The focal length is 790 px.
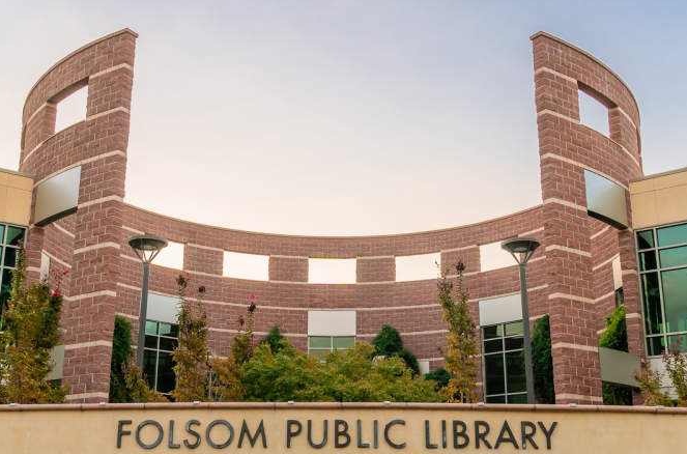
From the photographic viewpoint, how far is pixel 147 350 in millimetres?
29736

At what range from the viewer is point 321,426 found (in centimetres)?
1124

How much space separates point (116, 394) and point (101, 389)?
235 inches

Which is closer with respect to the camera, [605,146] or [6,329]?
[6,329]

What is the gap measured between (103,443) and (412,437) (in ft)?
14.6

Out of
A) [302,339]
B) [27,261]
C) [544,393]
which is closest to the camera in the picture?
[27,261]

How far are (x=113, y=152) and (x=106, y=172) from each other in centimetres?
52

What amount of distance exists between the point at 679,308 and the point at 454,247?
11.3 m

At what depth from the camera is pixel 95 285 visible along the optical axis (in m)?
18.7

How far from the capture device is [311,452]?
1114cm

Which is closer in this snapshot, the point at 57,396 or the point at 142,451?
the point at 142,451

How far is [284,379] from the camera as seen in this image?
22266 mm

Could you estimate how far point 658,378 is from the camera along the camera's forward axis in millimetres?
20303

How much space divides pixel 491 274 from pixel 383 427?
20.8m

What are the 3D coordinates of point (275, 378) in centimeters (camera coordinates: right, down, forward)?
(-198, 439, 2265)

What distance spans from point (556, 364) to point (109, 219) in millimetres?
11404

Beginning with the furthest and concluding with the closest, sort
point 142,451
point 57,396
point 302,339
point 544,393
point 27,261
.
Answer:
point 302,339 > point 544,393 > point 27,261 > point 57,396 > point 142,451

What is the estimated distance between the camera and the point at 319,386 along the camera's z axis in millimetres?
22462

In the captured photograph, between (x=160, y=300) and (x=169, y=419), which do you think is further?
(x=160, y=300)

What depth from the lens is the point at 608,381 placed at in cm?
2044

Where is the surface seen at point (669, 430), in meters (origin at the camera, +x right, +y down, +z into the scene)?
(4.85, 3.03, 11.71)

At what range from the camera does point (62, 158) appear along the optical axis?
2093 centimetres

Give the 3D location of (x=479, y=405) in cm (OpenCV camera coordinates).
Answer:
(204, 268, 1179)
